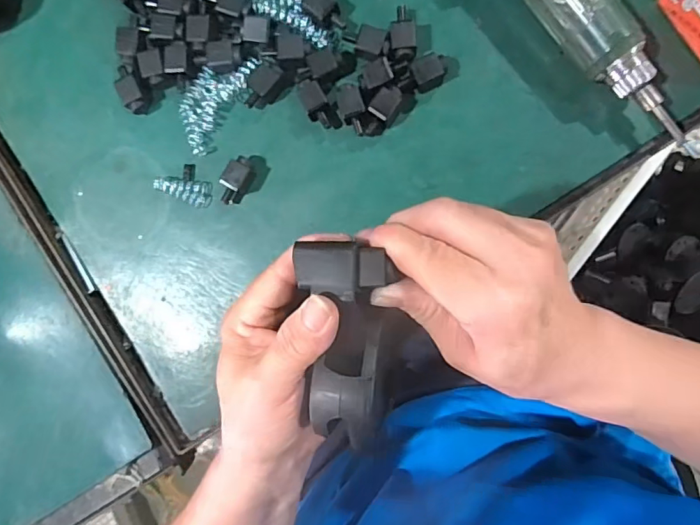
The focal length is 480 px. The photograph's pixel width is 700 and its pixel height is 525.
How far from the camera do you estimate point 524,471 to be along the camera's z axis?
33.4cm

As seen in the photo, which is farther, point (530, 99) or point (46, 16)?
point (46, 16)

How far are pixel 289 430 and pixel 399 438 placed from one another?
199 millimetres

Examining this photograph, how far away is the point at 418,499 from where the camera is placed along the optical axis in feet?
1.135

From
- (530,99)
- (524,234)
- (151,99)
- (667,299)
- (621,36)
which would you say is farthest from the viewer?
(667,299)

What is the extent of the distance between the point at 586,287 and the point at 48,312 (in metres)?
0.845

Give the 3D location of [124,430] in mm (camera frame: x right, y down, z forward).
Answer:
(-184, 138, 396)

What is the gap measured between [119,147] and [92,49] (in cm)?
8.2

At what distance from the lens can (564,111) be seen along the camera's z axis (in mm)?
347

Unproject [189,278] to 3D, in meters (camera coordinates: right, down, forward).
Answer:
(-0.133, 0.013, 0.401)

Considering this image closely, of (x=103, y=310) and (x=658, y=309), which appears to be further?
(x=658, y=309)

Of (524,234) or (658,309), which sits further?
(658,309)

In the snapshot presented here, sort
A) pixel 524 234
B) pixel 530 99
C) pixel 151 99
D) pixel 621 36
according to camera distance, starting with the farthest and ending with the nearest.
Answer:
pixel 151 99
pixel 530 99
pixel 621 36
pixel 524 234

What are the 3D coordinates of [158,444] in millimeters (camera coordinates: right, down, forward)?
(-157, 149, 396)

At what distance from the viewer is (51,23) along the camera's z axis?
407 mm

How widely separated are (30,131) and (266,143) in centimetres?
20.8

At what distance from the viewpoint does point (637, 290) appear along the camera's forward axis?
83.8cm

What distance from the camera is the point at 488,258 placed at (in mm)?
208

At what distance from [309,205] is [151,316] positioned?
16.4cm

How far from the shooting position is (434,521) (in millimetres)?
310

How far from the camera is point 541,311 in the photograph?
0.672 feet

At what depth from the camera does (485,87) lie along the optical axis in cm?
35.3

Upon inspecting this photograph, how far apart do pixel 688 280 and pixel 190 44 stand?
0.840 meters
